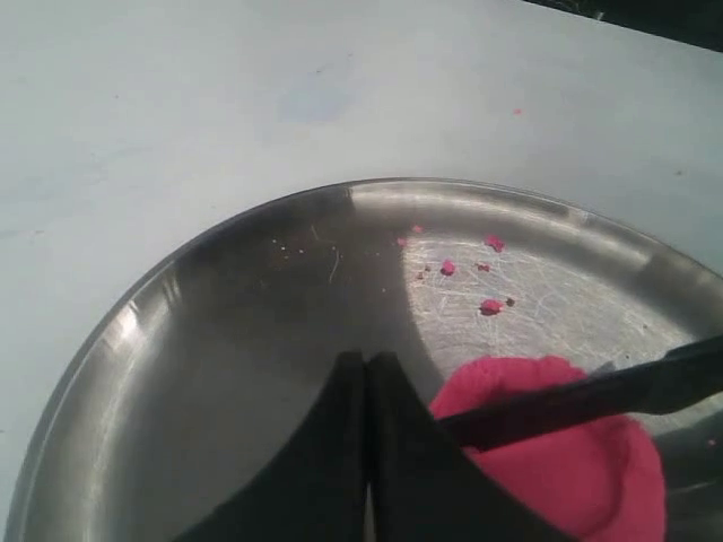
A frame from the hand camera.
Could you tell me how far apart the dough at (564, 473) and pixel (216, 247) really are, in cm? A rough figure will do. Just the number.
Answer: 14
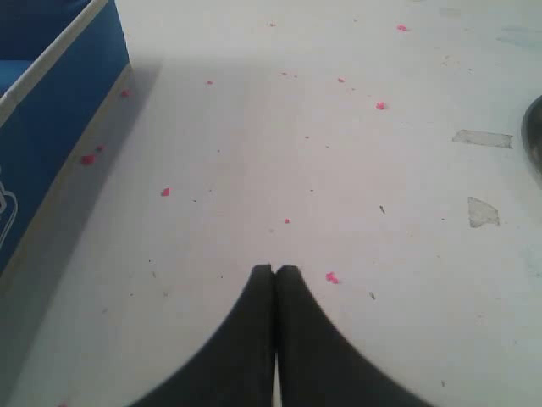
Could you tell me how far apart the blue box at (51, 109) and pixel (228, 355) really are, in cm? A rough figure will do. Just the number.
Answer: 29
